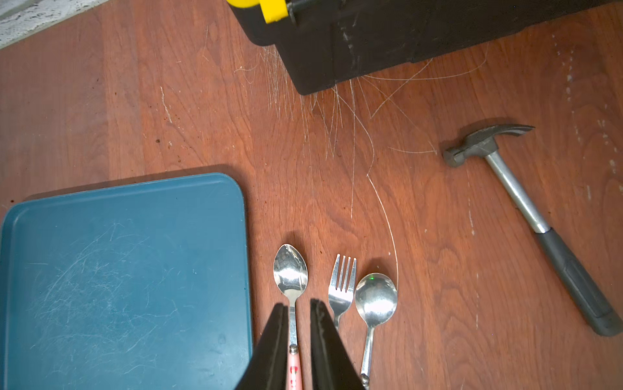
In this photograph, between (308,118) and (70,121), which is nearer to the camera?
(308,118)

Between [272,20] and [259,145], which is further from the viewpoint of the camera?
[259,145]

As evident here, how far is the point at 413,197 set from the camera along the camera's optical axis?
0.206 metres

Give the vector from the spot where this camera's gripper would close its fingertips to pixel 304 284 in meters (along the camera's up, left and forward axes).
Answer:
(-0.033, -0.001, 0.119)

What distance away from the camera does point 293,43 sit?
158 mm

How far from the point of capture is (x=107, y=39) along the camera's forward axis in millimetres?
314

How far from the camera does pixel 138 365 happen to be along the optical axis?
0.822ft

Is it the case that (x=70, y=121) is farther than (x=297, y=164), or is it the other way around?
(x=70, y=121)

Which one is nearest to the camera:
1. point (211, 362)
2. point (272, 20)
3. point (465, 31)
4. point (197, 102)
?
point (272, 20)

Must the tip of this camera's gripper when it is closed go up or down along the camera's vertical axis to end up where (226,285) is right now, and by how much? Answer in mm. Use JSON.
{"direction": "down", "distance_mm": 43}

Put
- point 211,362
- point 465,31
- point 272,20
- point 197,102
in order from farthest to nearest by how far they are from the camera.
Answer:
point 197,102 > point 211,362 > point 465,31 > point 272,20

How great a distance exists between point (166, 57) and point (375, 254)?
1.123 ft

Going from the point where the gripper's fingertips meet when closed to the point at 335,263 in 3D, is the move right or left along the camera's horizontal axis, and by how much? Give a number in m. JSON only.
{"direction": "right", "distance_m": 0.030}

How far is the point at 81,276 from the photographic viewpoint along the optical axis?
279 millimetres

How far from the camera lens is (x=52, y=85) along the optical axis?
0.328m

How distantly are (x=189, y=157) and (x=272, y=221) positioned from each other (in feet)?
0.424

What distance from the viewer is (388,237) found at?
208 mm

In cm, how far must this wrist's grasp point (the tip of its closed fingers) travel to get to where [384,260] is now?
13.5

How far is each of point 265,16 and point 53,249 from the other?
39.7 cm

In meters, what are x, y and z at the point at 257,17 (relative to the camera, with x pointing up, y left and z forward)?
(0.092, 0.026, 0.123)

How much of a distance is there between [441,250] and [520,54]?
18.4cm

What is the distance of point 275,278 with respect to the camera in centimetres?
21.8

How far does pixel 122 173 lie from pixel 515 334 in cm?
44.5

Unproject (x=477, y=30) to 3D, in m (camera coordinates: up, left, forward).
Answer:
(0.129, -0.150, 0.186)

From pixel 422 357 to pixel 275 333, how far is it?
0.621ft

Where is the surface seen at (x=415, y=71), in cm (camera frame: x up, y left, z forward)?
(11.1, -11.2, 21.7)

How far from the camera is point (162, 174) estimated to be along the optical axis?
0.889ft
